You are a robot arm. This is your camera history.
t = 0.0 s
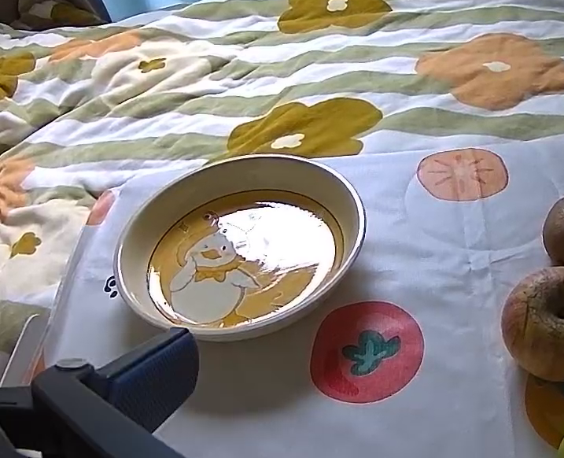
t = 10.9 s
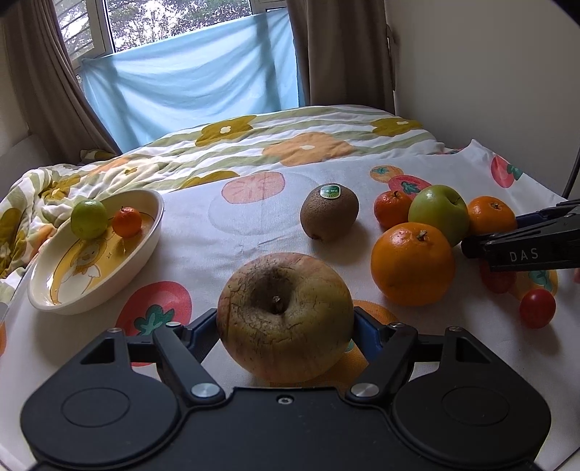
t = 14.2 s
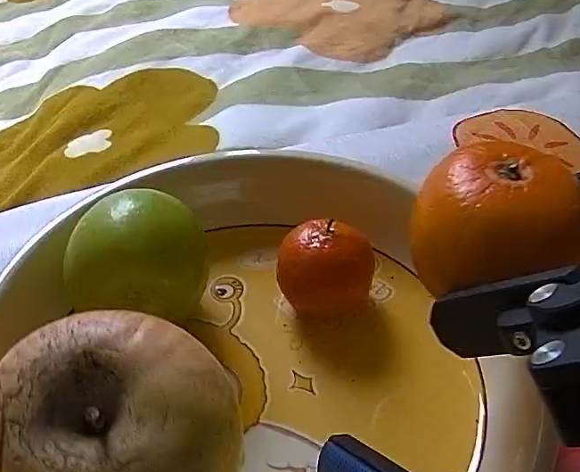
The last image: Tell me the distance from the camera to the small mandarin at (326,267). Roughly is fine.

23cm.

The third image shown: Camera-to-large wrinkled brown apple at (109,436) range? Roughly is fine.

15cm.

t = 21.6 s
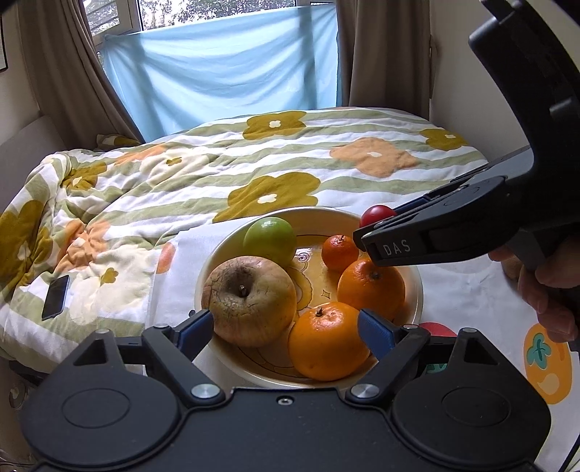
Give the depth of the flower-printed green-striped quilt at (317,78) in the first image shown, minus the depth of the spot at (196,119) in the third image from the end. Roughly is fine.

-35cm.

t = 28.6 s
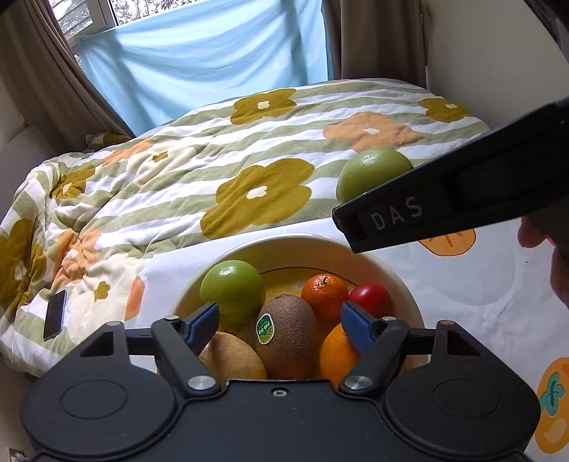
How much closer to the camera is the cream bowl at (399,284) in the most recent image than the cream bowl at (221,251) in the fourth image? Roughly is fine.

8cm.

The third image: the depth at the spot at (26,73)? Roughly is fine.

76cm.

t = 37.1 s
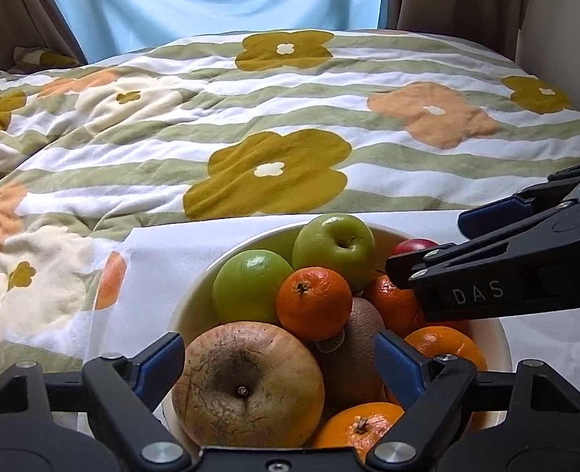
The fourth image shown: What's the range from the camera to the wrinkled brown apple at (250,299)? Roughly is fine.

18cm.

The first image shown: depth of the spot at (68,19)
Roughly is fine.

164cm.

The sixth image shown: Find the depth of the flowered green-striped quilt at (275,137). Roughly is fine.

71cm.

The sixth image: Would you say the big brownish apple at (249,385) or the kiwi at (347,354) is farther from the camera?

The kiwi.

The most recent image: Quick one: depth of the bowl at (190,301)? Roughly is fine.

23cm.

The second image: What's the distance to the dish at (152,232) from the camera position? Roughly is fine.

22cm.

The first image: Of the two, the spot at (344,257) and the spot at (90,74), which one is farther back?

The spot at (90,74).

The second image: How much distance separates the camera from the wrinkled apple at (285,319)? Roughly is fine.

11cm.

